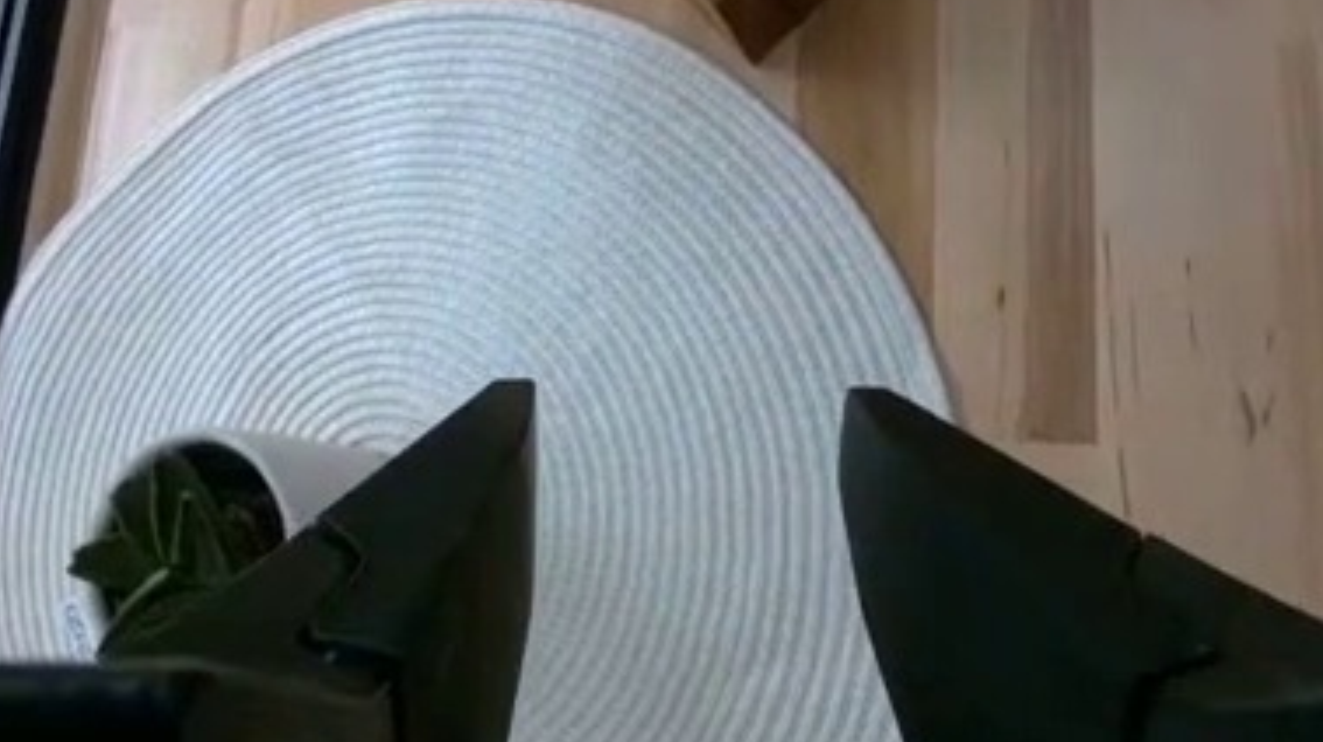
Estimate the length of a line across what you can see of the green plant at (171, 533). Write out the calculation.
Actual size ≈ 5.2 cm
Edge pixels: (96, 587), (253, 476)
Apparent size = √((253 − 96)² + (587 − 476)²) = 192 px
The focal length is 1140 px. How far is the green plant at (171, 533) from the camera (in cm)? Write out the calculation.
Depth = focal length × actual size ÷ apparent size = 1140 × 5.2 ÷ 192 = 30.9 cm
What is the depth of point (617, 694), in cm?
33.6
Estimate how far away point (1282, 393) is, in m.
0.294
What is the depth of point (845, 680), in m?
0.315
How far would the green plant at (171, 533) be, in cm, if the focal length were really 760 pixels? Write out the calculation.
Depth = focal length × actual size ÷ apparent size = 760 × 5.2 ÷ 192 = 20.6 cm
